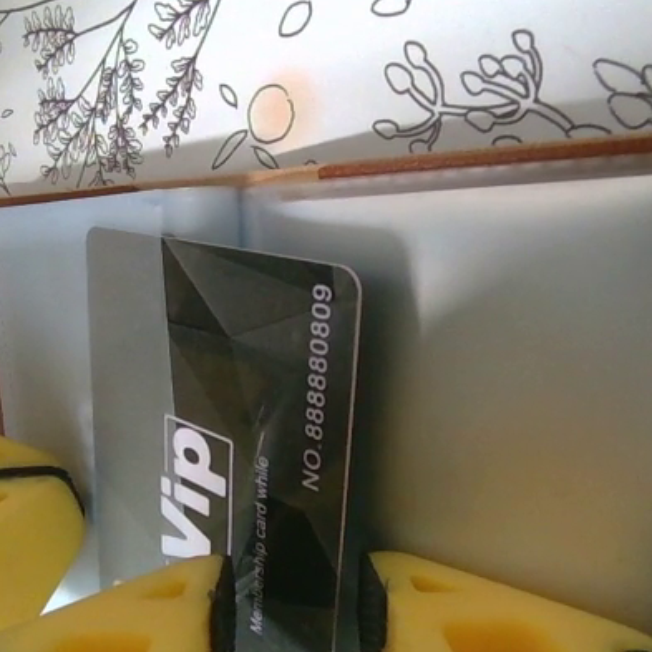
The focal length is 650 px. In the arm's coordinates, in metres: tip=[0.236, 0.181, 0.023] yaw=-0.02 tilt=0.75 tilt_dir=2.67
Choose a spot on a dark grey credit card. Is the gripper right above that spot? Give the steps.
Dark grey credit card: at (253, 420)
Going straight down, the gripper lands at: (298, 583)
Error right in the image ~ -0.004 m
Error up in the image ~ 0.025 m
Image right, in the arm's axes = (cos(yaw), sin(yaw)) = (cos(-0.02), sin(-0.02)) = (1.000, -0.020)
Image up, in the arm's axes = (-sin(yaw), cos(yaw)) = (0.020, 1.000)
Move = error right * image right + error up * image up = -0.004 * (1.000, -0.020) + 0.025 * (0.020, 1.000) = (-0.004, 0.025) m
Target = tip + move = (0.236, 0.181) + (-0.004, 0.025) = (0.232, 0.206) m
Distance to move = sqrt((-0.004)**2 + 0.025**2) = 0.025 m
Lined up (within 0.02 m)? 0.025 >= 0.02, so no
